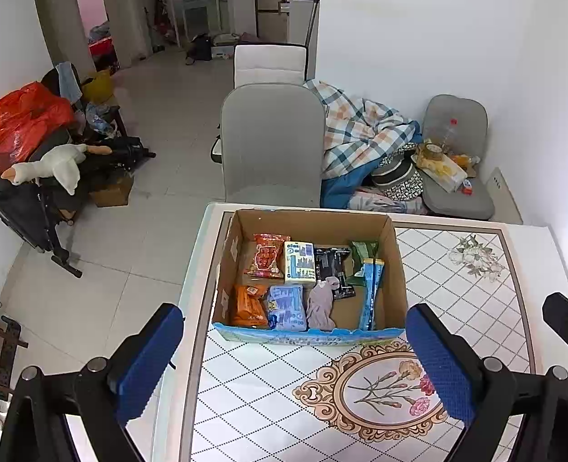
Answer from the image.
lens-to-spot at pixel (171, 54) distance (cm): 343.2
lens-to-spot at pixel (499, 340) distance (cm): 46.6
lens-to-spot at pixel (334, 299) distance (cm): 54.4
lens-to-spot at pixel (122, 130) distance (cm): 183.1
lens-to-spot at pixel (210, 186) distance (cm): 171.2
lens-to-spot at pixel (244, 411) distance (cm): 42.7
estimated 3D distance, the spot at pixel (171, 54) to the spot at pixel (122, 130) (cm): 257.0
